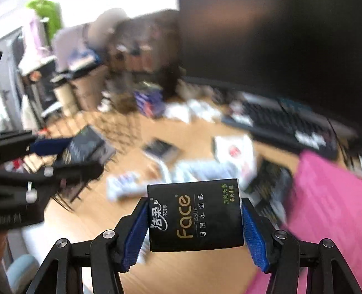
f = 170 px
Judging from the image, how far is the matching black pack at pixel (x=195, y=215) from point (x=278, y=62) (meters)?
0.308

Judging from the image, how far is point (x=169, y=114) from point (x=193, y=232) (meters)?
0.395

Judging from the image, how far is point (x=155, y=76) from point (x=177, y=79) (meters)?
0.112

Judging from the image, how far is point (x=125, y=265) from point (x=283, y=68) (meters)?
0.357

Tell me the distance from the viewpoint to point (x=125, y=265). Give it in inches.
2.4

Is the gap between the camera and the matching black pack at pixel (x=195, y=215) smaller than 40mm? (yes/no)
no

